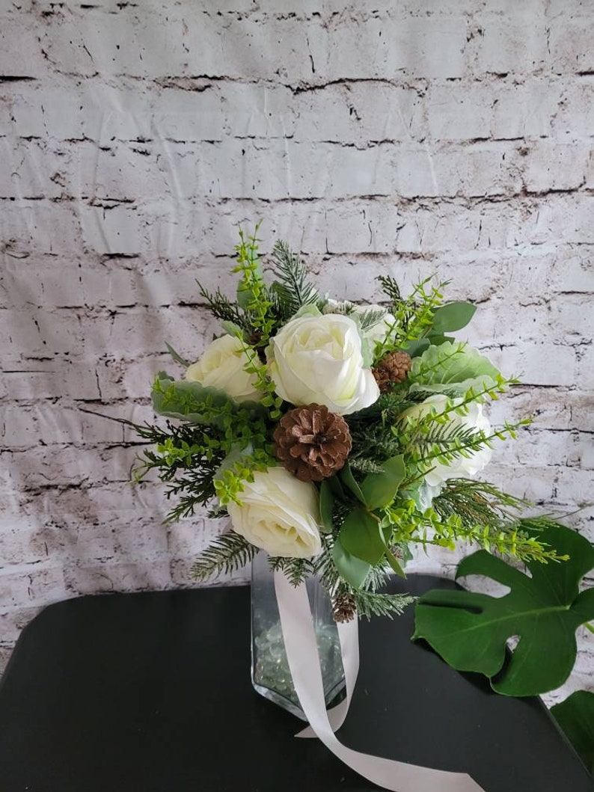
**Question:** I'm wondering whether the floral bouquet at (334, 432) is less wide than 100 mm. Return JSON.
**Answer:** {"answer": false}

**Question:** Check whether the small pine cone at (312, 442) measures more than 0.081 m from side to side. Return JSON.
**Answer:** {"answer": false}

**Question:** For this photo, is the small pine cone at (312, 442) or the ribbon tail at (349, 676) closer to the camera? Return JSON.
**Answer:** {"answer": "small pine cone"}

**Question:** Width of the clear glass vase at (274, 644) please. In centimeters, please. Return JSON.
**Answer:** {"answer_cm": 8.5}

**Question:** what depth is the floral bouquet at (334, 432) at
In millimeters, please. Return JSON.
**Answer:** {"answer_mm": 641}

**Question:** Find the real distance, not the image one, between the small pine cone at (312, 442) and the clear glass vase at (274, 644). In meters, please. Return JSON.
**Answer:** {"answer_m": 0.283}

